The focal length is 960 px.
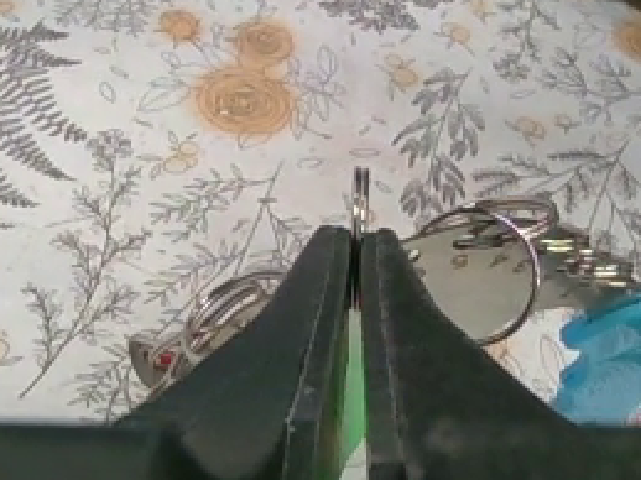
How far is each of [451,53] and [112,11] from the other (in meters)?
0.161

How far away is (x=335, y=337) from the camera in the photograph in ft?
0.344

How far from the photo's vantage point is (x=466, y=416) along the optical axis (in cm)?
8.1

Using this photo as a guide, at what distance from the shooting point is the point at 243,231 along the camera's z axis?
1.214 feet

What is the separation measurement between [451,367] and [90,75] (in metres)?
0.347

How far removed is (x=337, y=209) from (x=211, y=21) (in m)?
0.123

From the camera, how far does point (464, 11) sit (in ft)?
1.570

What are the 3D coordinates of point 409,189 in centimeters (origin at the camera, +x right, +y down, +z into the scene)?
(3.7, -2.1, 39.7)

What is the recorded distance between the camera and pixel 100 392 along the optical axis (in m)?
0.322

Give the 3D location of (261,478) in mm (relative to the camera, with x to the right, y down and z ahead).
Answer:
(-3, 11, 46)

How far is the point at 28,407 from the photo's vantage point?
31.4 centimetres

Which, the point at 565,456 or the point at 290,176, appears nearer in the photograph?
the point at 565,456

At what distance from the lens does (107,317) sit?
33.8cm

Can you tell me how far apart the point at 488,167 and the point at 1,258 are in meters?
0.199

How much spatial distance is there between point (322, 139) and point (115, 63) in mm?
97

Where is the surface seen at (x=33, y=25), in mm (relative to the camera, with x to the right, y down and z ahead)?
(-127, -95, 424)

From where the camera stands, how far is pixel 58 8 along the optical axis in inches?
17.10

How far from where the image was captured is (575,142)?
0.429 meters

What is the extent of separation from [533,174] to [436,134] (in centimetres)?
4.5
